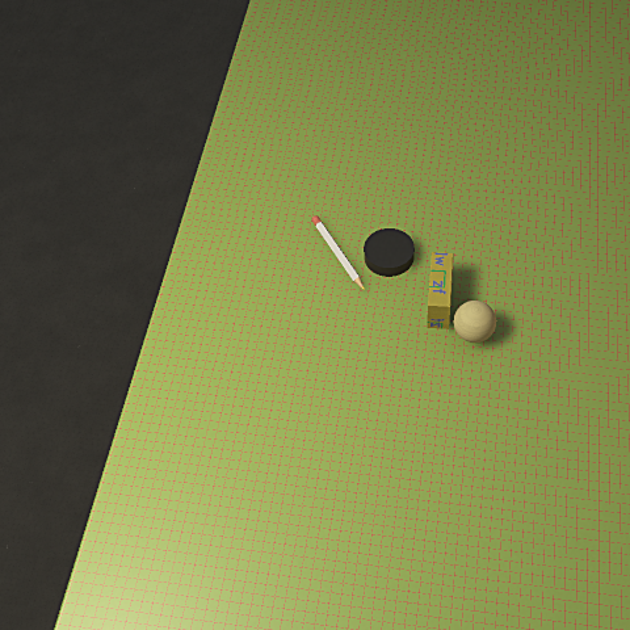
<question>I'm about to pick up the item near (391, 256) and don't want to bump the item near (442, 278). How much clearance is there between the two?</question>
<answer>24 mm</answer>
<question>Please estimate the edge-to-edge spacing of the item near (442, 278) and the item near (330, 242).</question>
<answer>69 mm</answer>
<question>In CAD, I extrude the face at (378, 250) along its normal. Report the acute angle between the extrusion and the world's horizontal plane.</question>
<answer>90°</answer>
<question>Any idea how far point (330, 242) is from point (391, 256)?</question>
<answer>73 mm</answer>
